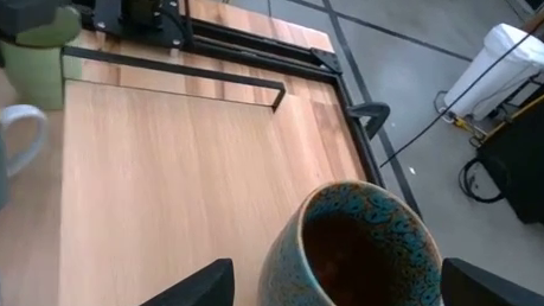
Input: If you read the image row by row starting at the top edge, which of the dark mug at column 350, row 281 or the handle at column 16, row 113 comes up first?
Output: the handle
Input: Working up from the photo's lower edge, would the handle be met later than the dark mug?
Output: yes
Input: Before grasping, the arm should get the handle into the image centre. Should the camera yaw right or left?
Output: left
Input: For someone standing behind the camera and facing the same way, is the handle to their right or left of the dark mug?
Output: left
